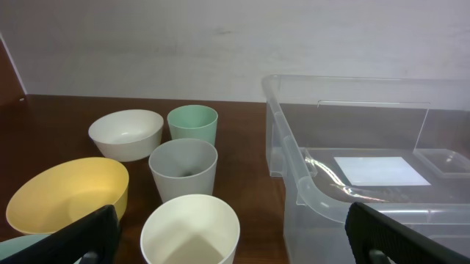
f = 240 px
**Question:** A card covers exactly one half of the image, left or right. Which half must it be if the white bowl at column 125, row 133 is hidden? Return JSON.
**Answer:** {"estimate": "left"}

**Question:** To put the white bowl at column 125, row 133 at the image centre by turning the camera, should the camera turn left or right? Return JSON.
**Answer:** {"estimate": "left"}

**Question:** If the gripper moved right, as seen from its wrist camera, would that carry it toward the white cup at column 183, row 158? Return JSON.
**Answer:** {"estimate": "no"}

